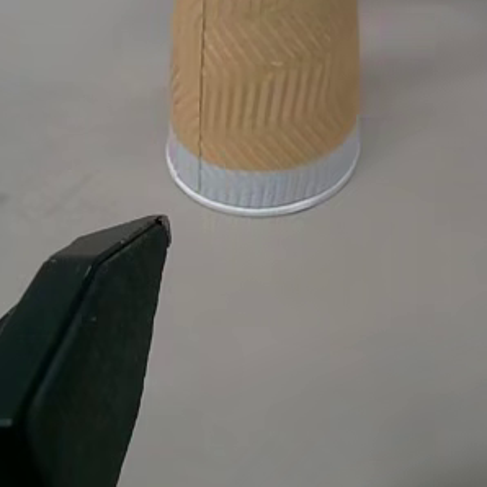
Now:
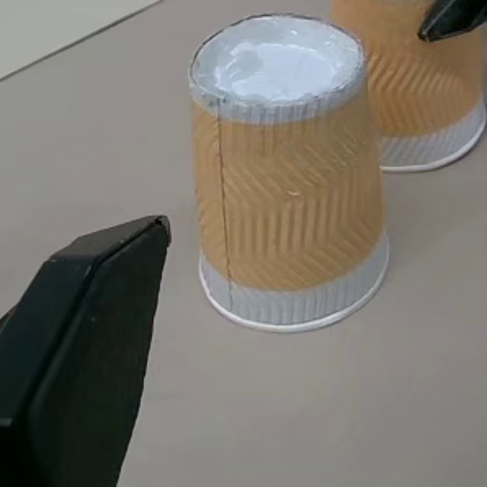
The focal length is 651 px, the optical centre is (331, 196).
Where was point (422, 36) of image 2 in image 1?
moved
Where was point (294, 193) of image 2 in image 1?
[277, 63]
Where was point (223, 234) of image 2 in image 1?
[198, 106]
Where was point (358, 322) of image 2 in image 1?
[327, 211]
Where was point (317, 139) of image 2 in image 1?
[305, 8]
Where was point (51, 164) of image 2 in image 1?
[12, 42]
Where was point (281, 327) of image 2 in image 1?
[250, 210]
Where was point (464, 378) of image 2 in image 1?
[430, 266]
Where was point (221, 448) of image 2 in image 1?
[185, 317]
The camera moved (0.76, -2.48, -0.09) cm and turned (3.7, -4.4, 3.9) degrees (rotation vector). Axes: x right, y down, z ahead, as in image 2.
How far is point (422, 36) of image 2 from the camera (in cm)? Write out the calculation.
Same point in image 1: it moved, so can't triangulate
Depth ~ 24.6 cm
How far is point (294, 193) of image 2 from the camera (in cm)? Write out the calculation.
Same point in image 1: (277, 63)
Lens distortion: small
With the camera's turn undone = (277, 63) rotated by (-3.7, 4.4, -3.9) degrees = (320, 109)
Disparity in y = 109 - 193 = -84 px
Pixels from centre = 109 - 196 = -87 px
Depth = (focal length * move down - pixels from centre * move ahead) / disparity = (651 * (-2.48) - (-87) * (-0.09)) / (-84) = (-1614.48 - 7.83) / (-84) = -1622.31 / (-84) = 19.3 cm
